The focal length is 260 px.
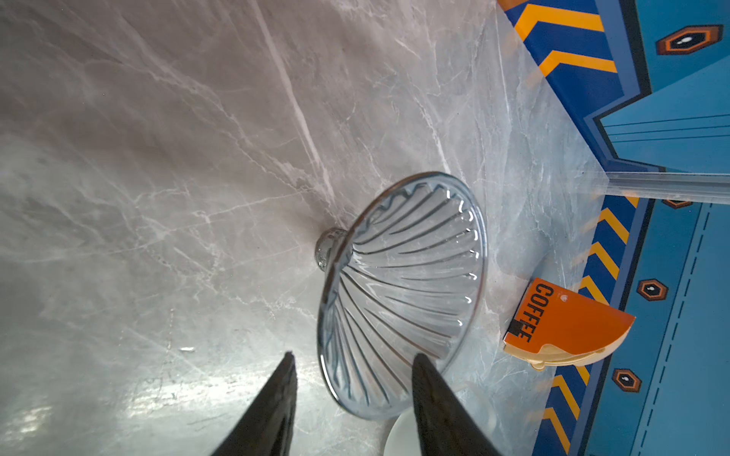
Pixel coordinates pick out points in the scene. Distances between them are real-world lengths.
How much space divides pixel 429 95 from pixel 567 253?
0.49 meters

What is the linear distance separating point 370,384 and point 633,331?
0.78 meters

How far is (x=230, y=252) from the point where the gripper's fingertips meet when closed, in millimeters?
96

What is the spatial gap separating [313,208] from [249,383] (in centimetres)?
11.6

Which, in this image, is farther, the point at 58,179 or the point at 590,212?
the point at 590,212

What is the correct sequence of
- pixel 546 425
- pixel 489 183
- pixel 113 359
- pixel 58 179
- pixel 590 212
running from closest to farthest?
1. pixel 58 179
2. pixel 113 359
3. pixel 489 183
4. pixel 590 212
5. pixel 546 425

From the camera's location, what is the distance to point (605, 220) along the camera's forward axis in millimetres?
642

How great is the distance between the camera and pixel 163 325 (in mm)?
135

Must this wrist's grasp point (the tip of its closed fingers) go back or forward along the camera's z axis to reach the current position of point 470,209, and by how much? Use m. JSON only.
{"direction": "forward", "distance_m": 0.039}

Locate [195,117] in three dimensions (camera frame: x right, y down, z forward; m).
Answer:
(-0.080, -0.049, 0.128)

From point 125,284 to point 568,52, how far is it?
48.5 centimetres

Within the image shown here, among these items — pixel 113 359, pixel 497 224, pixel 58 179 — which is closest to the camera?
pixel 58 179

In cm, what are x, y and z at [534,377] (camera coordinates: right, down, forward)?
(36.8, 29.7, 52.4)

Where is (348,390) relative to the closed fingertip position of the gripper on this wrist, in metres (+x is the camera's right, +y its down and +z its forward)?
(-0.002, 0.015, 0.013)

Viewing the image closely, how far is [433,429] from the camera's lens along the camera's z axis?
72 millimetres

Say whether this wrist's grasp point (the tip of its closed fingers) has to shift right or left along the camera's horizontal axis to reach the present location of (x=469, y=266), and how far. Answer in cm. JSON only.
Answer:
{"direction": "right", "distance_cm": 6.7}

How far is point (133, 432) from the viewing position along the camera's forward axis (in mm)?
135

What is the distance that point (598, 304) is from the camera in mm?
353

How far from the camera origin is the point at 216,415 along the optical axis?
0.16 meters

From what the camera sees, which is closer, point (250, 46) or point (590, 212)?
point (250, 46)

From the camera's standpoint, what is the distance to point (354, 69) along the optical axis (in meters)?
0.17

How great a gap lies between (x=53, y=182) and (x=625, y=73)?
1.803 feet

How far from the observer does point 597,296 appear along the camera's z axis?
630 mm

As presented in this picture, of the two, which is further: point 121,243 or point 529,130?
point 529,130

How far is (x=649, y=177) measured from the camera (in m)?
0.58

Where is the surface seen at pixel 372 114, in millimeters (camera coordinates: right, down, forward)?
(12, -74, 187)

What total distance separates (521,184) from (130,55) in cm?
39.4
